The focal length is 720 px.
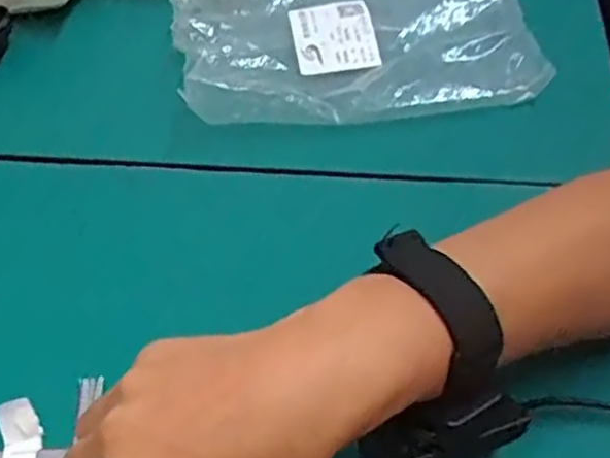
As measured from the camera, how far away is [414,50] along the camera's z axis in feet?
1.738

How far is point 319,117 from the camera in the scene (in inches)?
19.20

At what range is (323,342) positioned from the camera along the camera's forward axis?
0.863ft

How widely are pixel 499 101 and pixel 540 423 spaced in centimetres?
23.6

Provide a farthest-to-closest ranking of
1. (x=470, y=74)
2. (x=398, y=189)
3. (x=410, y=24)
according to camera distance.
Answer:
(x=410, y=24)
(x=470, y=74)
(x=398, y=189)

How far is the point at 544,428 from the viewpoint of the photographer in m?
0.333

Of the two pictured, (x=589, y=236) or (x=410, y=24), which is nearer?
(x=589, y=236)

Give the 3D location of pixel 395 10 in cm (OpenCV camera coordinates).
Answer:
(7.0, -17.1, 57.2)

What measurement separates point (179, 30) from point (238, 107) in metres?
0.086

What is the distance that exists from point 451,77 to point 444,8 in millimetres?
79

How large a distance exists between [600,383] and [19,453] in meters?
0.285

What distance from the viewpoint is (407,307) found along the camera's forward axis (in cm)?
27.3

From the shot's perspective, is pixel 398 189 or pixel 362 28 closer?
pixel 398 189

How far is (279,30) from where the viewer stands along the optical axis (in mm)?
565

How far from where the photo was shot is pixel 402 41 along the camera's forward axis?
54.3 centimetres

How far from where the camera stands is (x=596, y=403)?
34.4cm

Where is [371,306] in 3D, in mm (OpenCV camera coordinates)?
(25, 30, 274)

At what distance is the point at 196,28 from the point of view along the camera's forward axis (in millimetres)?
528

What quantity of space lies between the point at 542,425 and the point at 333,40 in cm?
32.5

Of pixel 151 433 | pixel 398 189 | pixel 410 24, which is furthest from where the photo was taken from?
pixel 410 24

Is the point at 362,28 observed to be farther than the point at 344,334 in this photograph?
Yes

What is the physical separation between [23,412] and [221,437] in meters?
0.151

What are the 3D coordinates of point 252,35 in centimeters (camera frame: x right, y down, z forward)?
(-4.0, -14.7, 54.9)
